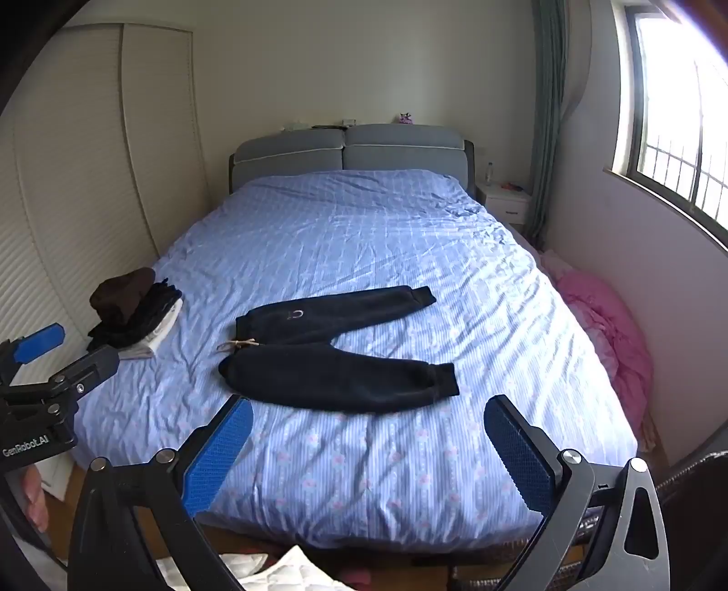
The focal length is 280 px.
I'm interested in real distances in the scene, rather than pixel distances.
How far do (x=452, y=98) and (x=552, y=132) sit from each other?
0.826 meters

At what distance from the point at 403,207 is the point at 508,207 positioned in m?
1.123

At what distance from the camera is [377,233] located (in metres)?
1.097

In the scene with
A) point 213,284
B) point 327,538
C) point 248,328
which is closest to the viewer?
point 327,538

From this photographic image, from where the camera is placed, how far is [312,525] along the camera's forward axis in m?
0.386

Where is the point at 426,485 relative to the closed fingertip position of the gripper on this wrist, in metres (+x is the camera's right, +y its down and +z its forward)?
(0.100, 0.260, 0.278)

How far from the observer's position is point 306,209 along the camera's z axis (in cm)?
135.4

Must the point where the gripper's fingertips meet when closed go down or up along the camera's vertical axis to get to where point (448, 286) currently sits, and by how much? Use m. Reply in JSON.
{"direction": "up", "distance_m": 0.113}

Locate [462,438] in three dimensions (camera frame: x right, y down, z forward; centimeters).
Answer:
(17.4, 23.2, 45.7)

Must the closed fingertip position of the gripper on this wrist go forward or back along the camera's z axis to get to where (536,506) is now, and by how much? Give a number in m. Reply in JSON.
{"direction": "back", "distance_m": 0.069}

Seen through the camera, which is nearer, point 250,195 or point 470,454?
point 470,454

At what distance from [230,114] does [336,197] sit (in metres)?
1.549

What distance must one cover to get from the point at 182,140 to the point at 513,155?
2.869m

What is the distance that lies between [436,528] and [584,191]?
6.526 feet

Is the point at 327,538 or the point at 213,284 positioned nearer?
the point at 327,538

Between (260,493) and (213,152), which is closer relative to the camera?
(260,493)

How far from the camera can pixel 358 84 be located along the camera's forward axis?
1.656 meters

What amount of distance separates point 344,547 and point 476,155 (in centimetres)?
254.7

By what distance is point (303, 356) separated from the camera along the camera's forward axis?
1.957 ft

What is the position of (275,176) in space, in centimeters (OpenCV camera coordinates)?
(-66.7, -98.8, 178.3)

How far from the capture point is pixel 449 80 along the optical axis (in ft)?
5.144

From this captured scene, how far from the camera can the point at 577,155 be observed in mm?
1267

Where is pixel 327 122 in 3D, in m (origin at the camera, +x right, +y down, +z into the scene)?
(-0.321, -1.536, 1.872)

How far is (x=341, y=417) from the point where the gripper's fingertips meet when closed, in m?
0.423

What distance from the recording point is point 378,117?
6.021 ft

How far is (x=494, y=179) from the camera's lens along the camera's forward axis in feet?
6.769

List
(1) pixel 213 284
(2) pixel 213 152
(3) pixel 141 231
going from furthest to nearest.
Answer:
(2) pixel 213 152
(3) pixel 141 231
(1) pixel 213 284
